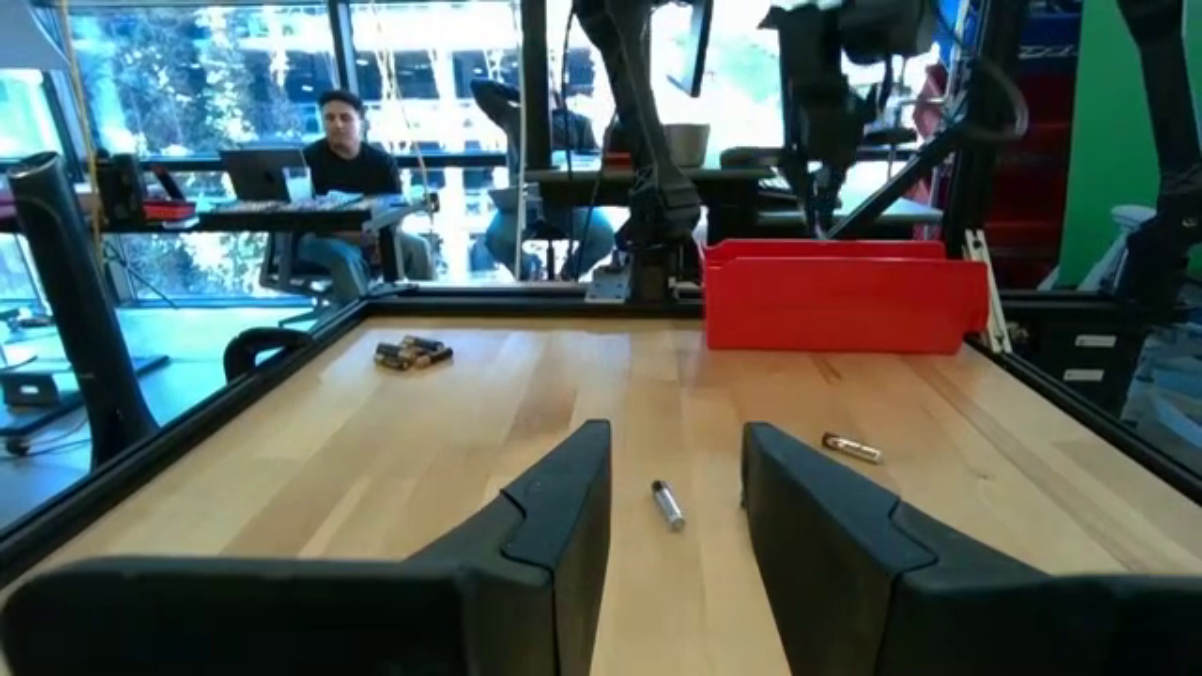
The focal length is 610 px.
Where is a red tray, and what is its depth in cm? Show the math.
Position in the image: (816, 297)
Edges: (705, 296), (986, 296)
Apparent size = 986 - 705 = 281 px
Physical size ≈ 28.7 cm
Distance from the camera = focal length · physical size / apparent size = 610 · 28.7 / 281 = 62.3 cm
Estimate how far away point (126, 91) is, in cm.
325.0
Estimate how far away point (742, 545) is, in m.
0.355
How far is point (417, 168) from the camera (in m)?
3.321
